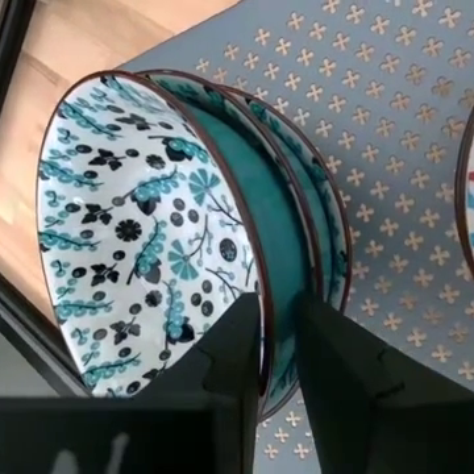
Report fingertip-to-teal bowl at (267, 179) range. (Unit: cm) No need to be exact.
3 centimetres
